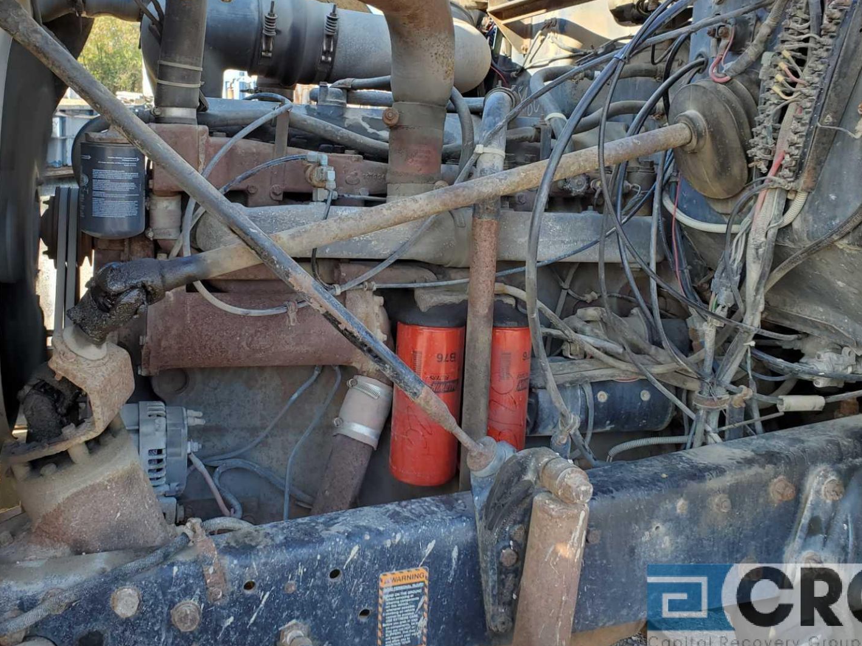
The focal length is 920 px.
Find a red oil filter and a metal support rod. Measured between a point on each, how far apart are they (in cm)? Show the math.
Red oil filter: at (409, 421), depth: about 156.5 cm
Metal support rod: at (194, 183), depth: about 124.1 cm
Offset in the image plane: about 50.0 cm
Depth offset = 156.5 - 124.1 = 32.4 cm
Straight-line distance = sqrt(offset in the image plane^2 + depth offset^2) = sqrt(50.0^2 + 32.4^2) = 59.6 cm
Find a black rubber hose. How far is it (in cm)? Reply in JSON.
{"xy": [181, 45], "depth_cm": 159.0}
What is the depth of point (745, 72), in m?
1.531
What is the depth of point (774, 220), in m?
1.449
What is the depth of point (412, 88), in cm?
158.1
